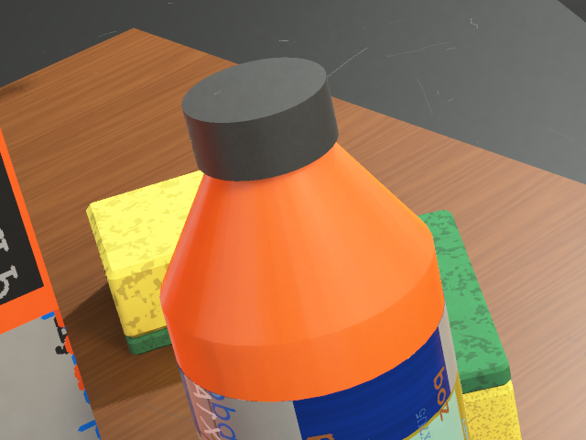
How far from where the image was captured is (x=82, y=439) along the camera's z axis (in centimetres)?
36.3

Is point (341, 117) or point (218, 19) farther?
point (218, 19)

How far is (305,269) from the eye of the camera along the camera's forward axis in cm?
31.0

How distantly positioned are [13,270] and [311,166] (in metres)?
0.073

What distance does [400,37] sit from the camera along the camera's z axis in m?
0.697

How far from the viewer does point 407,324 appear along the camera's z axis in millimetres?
319

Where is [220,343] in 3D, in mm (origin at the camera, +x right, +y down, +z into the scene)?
(-15, 25, 315)

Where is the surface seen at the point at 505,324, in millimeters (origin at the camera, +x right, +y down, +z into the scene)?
(65, 32, 475)

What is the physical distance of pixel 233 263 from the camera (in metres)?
0.314

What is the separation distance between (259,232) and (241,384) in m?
0.032

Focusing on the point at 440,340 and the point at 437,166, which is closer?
the point at 440,340

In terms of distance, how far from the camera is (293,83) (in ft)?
1.032

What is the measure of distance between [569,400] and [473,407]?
0.050 m

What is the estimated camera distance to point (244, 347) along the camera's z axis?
31.3 cm

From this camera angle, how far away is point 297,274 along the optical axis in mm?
310

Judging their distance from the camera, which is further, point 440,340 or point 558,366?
point 558,366

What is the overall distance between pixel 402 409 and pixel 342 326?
0.026 m
